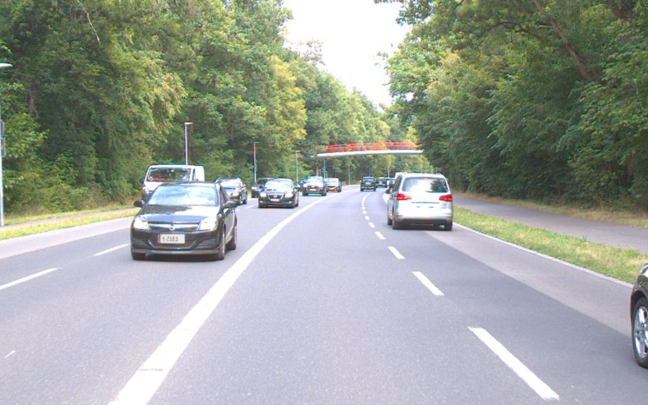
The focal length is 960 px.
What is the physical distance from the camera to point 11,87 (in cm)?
4245

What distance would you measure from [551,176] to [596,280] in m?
36.1

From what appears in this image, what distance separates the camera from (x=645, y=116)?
96.9 ft

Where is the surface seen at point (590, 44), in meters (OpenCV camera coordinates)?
(11.81, -6.69, 42.31)

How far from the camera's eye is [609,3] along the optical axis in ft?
129

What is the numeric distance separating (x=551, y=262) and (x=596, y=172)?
21627 millimetres

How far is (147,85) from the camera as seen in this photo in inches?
2231

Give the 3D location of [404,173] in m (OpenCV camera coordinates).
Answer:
(2.58, -0.89, 30.48)

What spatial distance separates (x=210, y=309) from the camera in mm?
11373

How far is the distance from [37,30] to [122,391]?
37.6 meters

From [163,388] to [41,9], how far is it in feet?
117

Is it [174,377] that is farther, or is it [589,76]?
[589,76]

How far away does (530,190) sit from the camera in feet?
182

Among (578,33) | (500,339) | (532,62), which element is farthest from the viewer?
(532,62)

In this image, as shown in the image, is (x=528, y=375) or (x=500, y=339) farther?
(x=500, y=339)

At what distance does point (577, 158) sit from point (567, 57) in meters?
7.08

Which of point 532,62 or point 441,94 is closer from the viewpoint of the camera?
point 532,62

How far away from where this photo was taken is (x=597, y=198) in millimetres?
38545

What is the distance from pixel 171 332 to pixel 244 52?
71.2 m

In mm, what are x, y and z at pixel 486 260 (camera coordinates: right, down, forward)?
(3110, 1060, 18390)

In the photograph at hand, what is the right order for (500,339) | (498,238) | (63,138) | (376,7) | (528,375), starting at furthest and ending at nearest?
(63,138)
(376,7)
(498,238)
(500,339)
(528,375)

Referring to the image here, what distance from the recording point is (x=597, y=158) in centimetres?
3785

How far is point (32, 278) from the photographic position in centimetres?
1464
